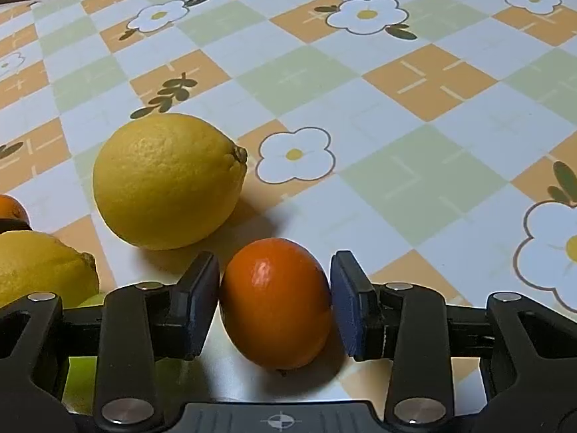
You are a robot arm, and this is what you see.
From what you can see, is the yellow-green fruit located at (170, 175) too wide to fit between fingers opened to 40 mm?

yes

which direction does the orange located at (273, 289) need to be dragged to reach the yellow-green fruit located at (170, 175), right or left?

left

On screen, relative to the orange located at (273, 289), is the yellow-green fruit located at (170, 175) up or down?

up

